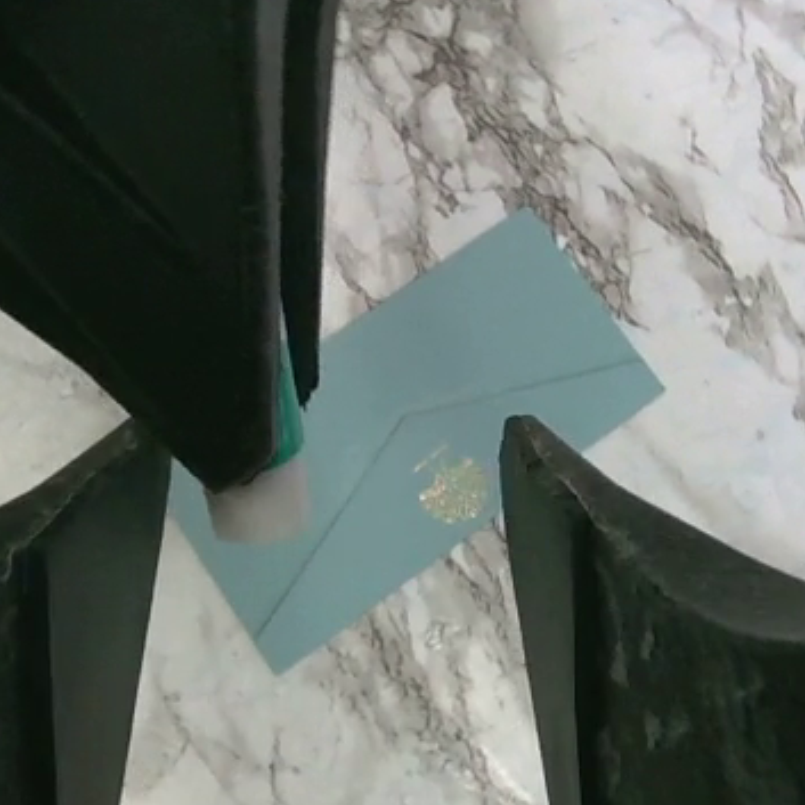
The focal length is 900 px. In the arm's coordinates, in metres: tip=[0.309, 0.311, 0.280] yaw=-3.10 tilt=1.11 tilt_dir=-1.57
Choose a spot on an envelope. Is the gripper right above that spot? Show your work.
Envelope: pixel (502, 334)
Spot straight below the gripper: (319, 500)
Offset right in the image: about 0.086 m
Offset up in the image: about 0.076 m
Image right, in the arm's axes = (cos(yaw), sin(yaw)) = (cos(-3.10), sin(-3.10)) = (-0.999, -0.042)
Image up, in the arm's axes = (-sin(yaw), cos(yaw)) = (0.042, -0.999)
Move = offset right * image right + offset up * image up = 0.086 * (-0.999, -0.042) + 0.076 * (0.042, -0.999) = (-0.083, -0.080) m
New position = tip + move = (0.309, 0.311) + (-0.083, -0.080) = (0.226, 0.231) m
Length of the move = sqrt((-0.083)^2 + (-0.080)^2) = 0.115 m
Lined up (within 0.02 m)? 0.115 >= 0.02, so no
